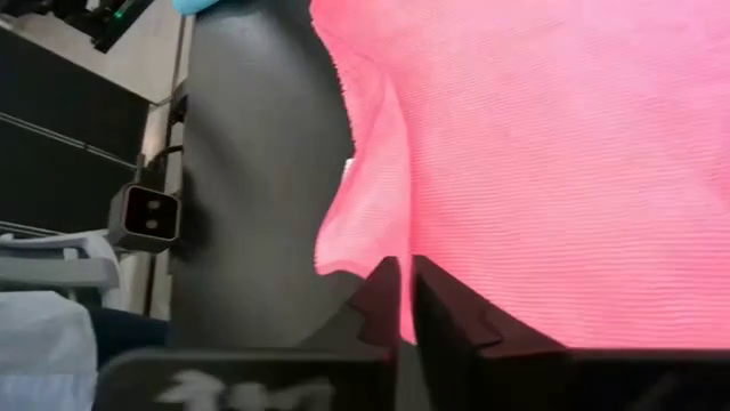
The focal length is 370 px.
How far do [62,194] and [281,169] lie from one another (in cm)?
242.3

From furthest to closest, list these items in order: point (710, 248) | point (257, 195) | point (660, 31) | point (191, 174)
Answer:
point (191, 174) → point (257, 195) → point (660, 31) → point (710, 248)

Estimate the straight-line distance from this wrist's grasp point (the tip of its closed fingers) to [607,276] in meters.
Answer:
0.08

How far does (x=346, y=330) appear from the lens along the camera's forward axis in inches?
2.46

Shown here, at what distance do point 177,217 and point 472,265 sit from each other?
10.11 inches

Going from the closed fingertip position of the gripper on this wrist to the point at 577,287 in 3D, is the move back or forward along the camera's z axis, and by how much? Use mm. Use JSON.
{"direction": "forward", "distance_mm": 29}

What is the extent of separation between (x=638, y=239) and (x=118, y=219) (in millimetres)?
330

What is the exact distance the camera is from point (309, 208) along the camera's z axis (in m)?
0.23

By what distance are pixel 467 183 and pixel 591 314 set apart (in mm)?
75

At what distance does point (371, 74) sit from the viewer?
229mm

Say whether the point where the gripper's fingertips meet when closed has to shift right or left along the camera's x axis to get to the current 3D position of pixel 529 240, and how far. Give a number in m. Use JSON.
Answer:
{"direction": "right", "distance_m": 0.058}

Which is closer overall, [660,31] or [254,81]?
[660,31]

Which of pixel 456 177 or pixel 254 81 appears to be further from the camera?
pixel 254 81

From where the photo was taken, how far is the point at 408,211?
0.18 m

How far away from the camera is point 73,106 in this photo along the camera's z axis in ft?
7.41

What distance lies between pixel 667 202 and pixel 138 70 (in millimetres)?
3454

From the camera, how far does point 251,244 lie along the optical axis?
0.837ft

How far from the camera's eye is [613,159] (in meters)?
0.14

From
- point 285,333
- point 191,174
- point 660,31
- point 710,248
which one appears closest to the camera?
point 710,248

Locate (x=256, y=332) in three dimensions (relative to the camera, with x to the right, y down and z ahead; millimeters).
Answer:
(-68, 76, 228)

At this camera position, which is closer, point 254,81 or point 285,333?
point 285,333

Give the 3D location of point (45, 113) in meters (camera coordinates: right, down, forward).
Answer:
(-1.862, -0.554, 2.118)

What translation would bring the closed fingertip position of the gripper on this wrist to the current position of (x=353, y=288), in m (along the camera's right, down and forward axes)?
(-0.018, 0.024, 0.088)

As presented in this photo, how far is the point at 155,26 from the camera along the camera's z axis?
308.2cm

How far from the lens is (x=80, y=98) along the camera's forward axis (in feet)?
7.57

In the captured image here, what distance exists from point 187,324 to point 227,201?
0.313 feet

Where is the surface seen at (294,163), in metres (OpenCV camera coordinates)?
(-0.049, -0.031, 0.255)
